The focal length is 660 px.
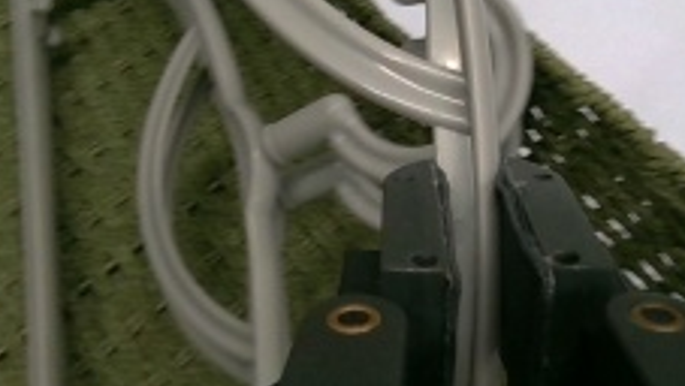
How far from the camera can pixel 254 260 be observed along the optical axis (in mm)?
208

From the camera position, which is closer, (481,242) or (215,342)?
(481,242)

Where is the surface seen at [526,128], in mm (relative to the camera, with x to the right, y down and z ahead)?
(59, -21, 203)

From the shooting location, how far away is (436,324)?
0.256ft

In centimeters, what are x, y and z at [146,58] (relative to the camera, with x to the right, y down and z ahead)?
(-8.8, -6.1, 30.5)

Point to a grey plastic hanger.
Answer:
(457,104)

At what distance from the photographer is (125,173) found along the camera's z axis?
0.28 metres

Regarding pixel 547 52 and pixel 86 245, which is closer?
pixel 547 52

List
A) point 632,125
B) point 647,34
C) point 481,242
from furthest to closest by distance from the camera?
point 647,34 → point 632,125 → point 481,242

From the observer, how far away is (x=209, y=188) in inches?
11.09

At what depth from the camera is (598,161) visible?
0.19 metres

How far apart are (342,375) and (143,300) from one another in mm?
215

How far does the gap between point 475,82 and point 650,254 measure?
0.12 m

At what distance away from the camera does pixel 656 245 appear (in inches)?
7.43

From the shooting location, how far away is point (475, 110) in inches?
3.90

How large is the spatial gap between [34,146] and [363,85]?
0.732ft

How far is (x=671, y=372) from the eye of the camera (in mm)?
61

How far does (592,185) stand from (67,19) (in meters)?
0.24
